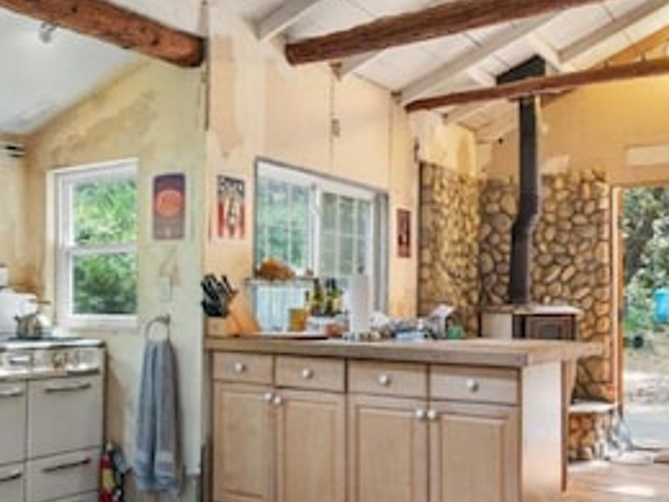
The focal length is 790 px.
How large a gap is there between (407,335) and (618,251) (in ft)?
9.32

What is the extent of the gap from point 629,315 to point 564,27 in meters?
5.88

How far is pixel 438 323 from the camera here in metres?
4.95

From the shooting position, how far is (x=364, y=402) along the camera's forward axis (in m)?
3.45

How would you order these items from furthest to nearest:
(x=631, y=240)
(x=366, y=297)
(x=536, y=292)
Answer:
(x=631, y=240) → (x=536, y=292) → (x=366, y=297)

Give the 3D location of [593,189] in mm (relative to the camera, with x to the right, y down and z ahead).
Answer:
(2072, -470, 6628)

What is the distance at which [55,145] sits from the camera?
451 centimetres

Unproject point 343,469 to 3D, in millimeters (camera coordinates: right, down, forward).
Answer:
(37, 988, 3481)

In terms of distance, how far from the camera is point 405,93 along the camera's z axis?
5837 millimetres

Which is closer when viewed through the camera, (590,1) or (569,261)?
(590,1)

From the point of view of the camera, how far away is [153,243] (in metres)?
4.10

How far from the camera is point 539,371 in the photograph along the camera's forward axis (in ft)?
10.9

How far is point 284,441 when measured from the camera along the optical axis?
3.67 meters

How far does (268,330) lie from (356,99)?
177cm

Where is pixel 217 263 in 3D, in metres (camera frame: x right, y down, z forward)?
(-0.60, 0.08, 4.02)

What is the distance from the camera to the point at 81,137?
174 inches

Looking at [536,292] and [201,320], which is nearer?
[201,320]

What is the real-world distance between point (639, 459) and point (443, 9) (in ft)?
11.9

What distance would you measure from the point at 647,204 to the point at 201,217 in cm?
871

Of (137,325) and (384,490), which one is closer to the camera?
(384,490)

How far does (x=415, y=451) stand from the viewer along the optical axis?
3306 mm

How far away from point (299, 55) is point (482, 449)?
253 centimetres

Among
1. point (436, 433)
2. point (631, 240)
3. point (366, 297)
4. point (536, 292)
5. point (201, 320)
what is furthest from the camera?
point (631, 240)
